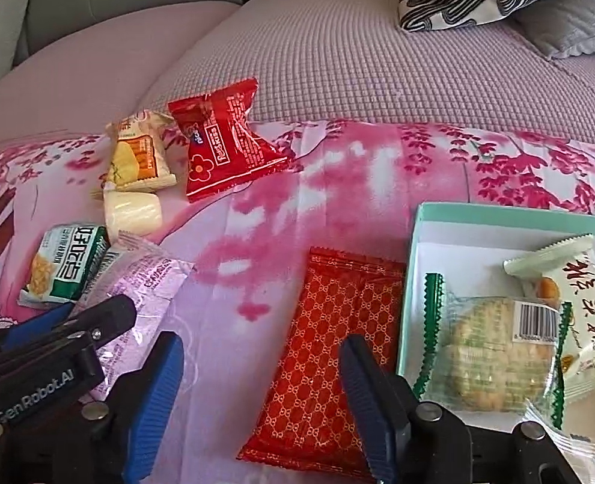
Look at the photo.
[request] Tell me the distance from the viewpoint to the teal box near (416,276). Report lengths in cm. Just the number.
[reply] 16.7
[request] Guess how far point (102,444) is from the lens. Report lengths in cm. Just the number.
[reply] 6.2
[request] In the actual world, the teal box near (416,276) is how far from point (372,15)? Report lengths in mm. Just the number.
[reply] 378
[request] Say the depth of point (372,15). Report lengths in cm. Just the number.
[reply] 39.6
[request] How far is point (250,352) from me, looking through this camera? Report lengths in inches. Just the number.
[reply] 7.1
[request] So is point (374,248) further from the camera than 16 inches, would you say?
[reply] no
